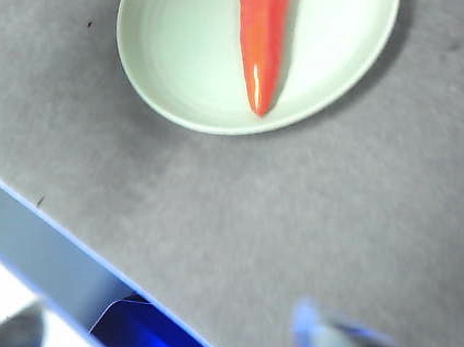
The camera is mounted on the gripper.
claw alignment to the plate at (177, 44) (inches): 0.1 right, then 2.3 up
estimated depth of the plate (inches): 15.4
